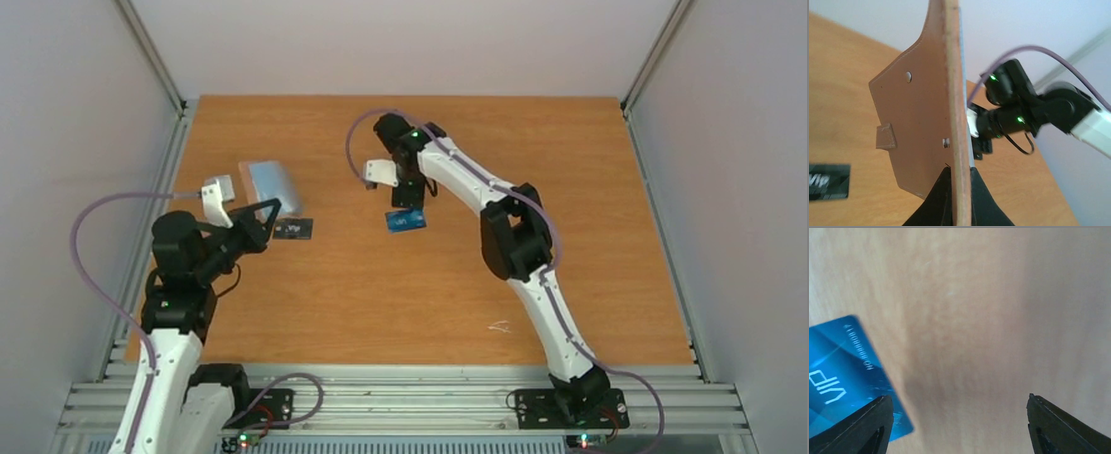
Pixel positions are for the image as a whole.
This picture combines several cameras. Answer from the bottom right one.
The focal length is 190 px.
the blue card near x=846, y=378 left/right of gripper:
Left
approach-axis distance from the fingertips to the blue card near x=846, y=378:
0.7 centimeters
